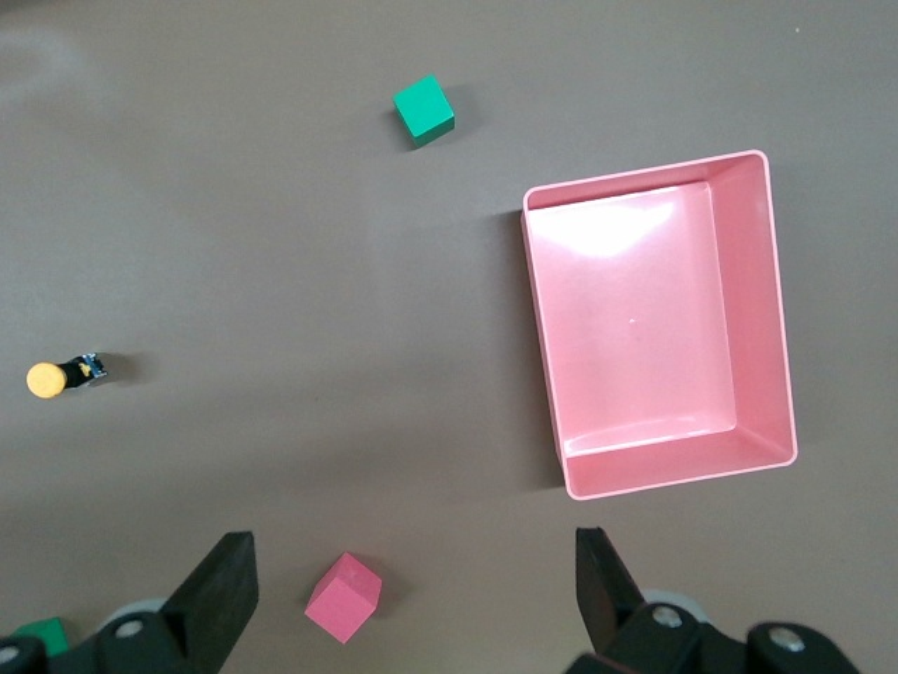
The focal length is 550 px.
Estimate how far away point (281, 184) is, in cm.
62.1
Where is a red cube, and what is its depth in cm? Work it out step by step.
Location: (344, 598)
Opposite edges: (322, 579), (368, 617)
Apparent size = √((368 - 322)² + (617 - 579)²) = 60 px
Real size ≈ 6.9 cm
Distance = focal length · real size / apparent size = 550 · 6.9 / 60 = 63.2 cm
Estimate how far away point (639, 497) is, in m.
0.666
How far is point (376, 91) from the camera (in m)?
0.609
